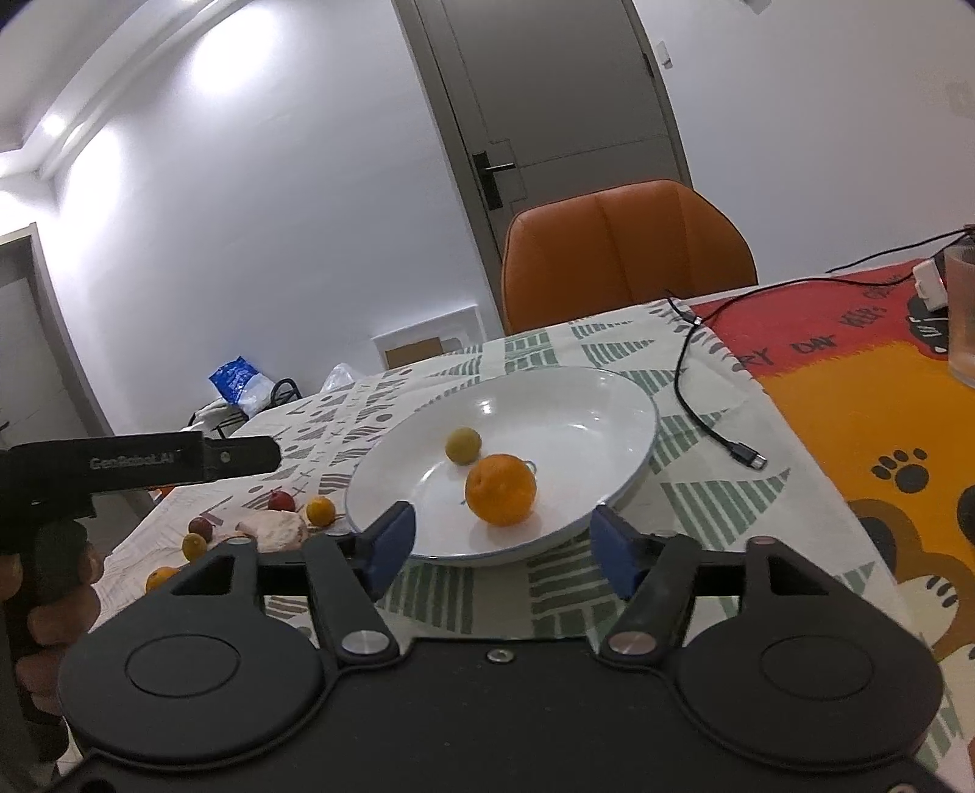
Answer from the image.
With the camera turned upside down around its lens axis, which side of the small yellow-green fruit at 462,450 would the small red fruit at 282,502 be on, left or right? Right.
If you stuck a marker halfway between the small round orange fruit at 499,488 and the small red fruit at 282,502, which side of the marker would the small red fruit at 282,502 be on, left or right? Left.
